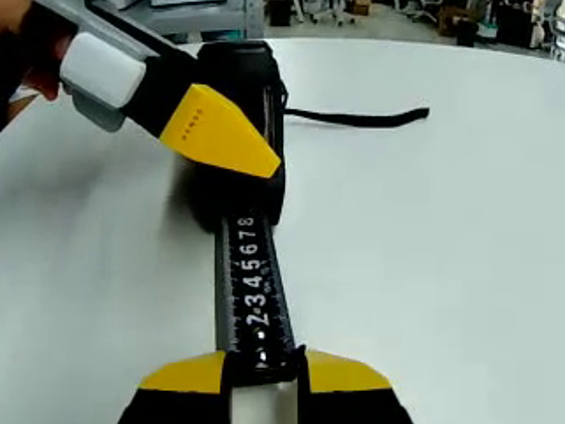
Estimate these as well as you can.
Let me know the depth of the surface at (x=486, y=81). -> Roughly 16.2 in from the viewpoint.
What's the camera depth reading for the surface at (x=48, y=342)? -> Around 5.3 in.
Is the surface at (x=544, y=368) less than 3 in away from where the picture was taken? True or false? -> False.
